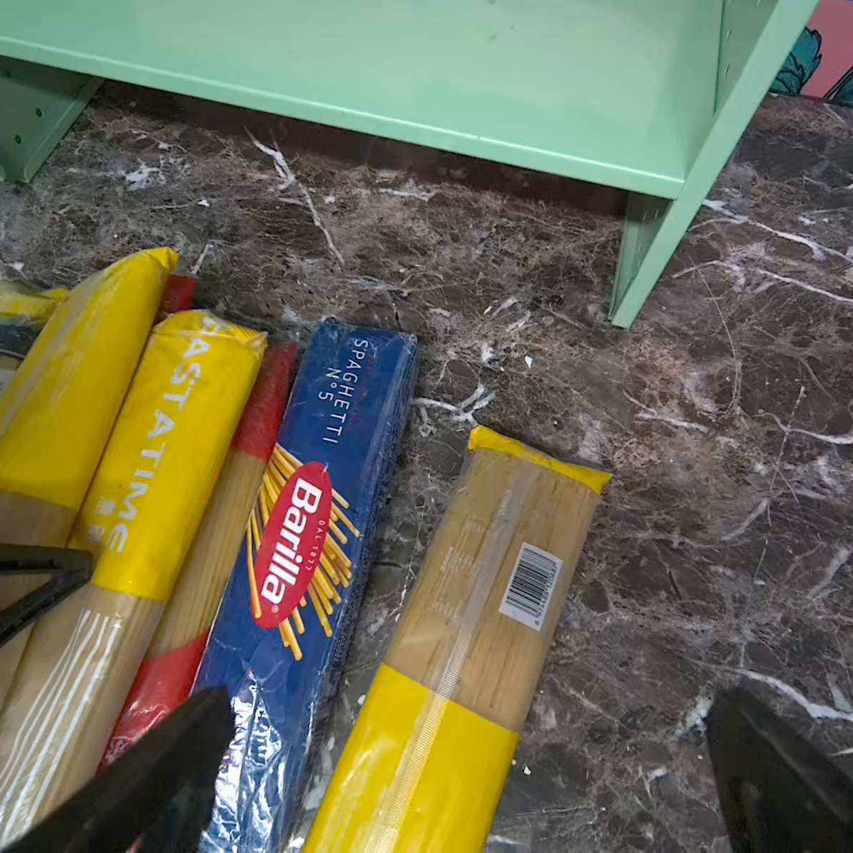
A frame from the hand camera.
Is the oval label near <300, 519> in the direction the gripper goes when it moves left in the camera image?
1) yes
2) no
1) yes
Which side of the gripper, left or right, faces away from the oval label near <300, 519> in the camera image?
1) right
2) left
1) right
